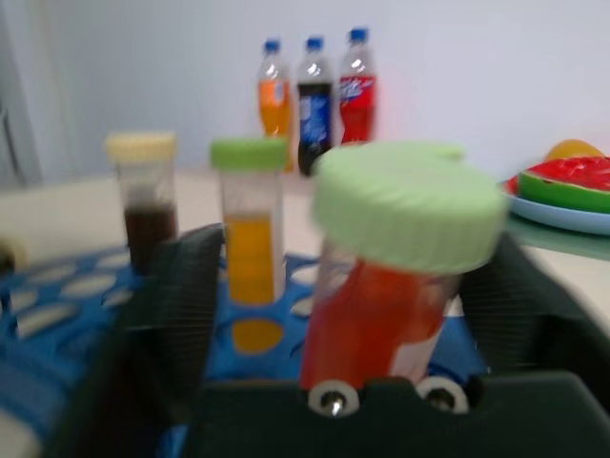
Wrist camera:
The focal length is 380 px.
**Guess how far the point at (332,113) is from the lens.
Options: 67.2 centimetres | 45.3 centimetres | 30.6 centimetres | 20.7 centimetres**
67.2 centimetres

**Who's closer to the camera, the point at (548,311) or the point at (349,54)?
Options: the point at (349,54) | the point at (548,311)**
the point at (548,311)

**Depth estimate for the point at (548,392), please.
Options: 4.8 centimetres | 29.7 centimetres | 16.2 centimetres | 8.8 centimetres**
4.8 centimetres

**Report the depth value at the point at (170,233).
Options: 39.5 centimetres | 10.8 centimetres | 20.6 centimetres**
20.6 centimetres

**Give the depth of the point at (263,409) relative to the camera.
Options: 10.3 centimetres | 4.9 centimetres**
4.9 centimetres

